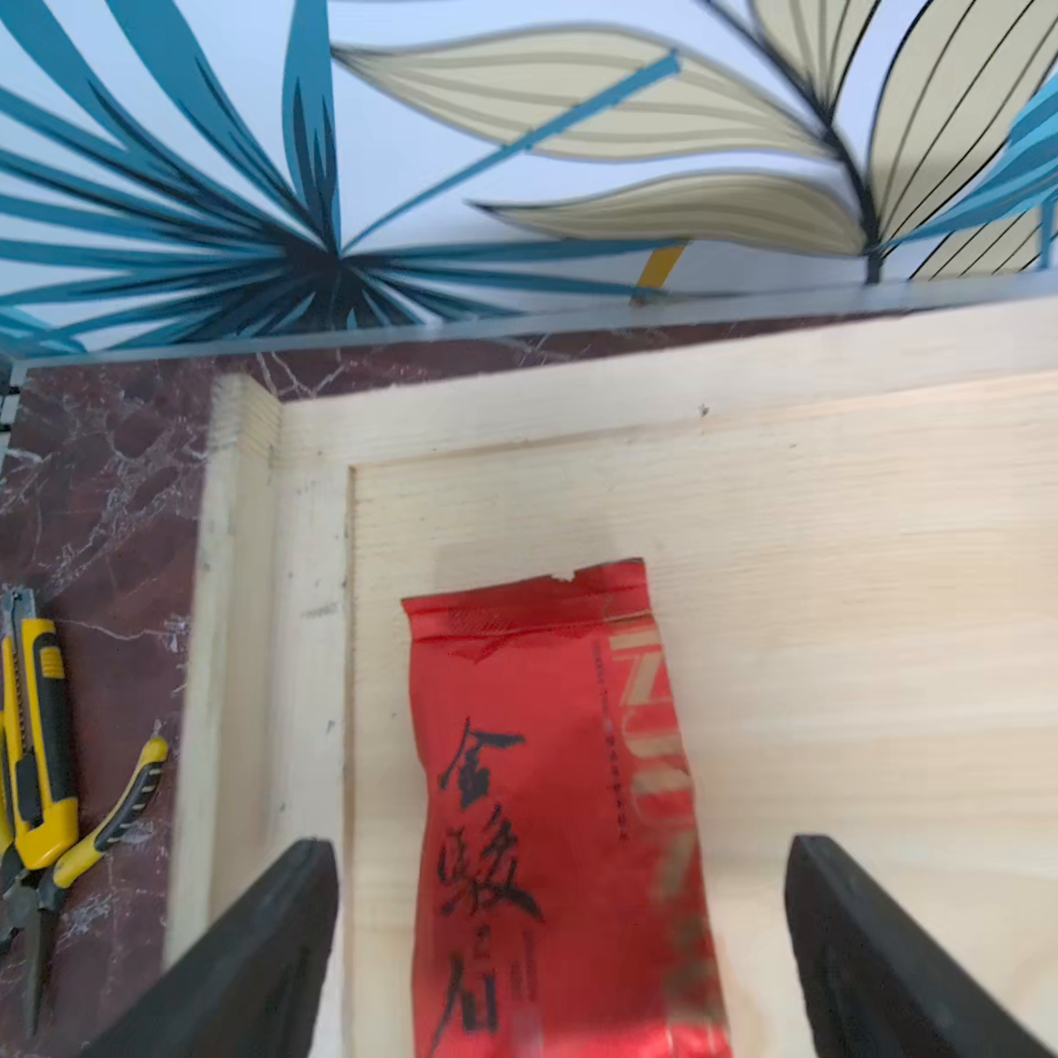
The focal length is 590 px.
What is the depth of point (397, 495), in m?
0.15
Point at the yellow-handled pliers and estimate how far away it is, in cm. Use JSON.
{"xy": [34, 890], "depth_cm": 32.8}
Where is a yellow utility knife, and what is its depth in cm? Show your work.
Pixel: (34, 670)
Edges: (24, 589), (50, 864)
Apparent span = sqrt((50 - 24)**2 + (864 - 589)**2) = 276 px
Real span ~ 15.7 cm
Distance = focal length * real span / apparent span = 590 * 15.7 / 276 = 33.6 cm
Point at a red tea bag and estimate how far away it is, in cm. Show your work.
Pixel: (563, 942)
Edges: (428, 819), (693, 808)
Apparent span = sqrt((693 - 428)**2 + (819 - 808)**2) = 265 px
Real span ~ 5.1 cm
Distance = focal length * real span / apparent span = 590 * 5.1 / 265 = 11.4 cm
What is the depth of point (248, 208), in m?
0.34
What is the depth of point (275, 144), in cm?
30.4
